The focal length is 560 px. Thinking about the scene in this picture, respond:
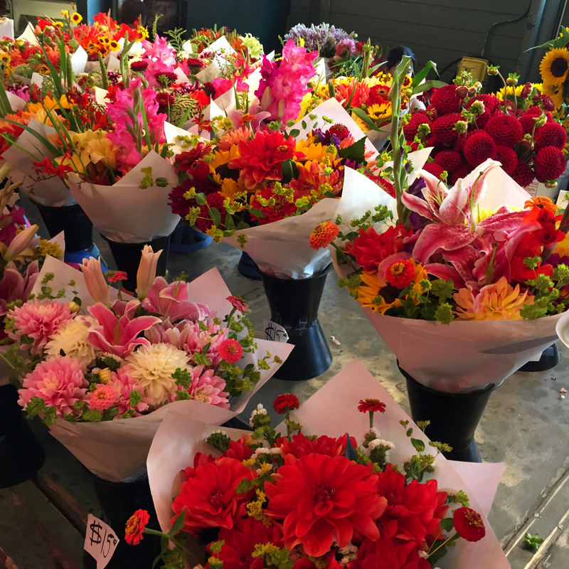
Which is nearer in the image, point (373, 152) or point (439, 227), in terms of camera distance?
point (439, 227)

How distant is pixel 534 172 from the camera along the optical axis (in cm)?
123

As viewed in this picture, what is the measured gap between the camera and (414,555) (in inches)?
22.1

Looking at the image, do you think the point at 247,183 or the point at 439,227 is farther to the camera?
the point at 247,183

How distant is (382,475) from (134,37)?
2339mm

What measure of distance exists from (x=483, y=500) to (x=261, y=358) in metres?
0.38

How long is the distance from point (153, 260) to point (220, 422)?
0.84 feet

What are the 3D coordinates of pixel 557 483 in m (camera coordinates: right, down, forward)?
(0.52, 0.38, 1.08)

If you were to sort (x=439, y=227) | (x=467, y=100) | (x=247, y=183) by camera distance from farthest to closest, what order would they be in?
(x=467, y=100) → (x=247, y=183) → (x=439, y=227)

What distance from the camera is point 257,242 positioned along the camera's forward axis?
1.12m

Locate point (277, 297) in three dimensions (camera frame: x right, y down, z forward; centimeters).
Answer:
(-2, 3, 131)

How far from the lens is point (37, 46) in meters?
2.33

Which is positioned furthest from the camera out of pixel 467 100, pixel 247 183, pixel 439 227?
pixel 467 100

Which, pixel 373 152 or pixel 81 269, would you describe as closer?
pixel 81 269

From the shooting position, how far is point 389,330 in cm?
87

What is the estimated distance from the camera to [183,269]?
180 centimetres

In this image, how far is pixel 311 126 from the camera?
4.60ft

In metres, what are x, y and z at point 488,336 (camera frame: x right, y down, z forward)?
(0.28, 0.07, 0.76)

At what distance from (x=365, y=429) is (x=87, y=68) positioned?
7.15 ft

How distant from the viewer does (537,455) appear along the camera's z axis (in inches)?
45.1

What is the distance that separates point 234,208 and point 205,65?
1.15 meters

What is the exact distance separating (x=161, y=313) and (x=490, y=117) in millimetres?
869

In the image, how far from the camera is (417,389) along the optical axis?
37.3 inches
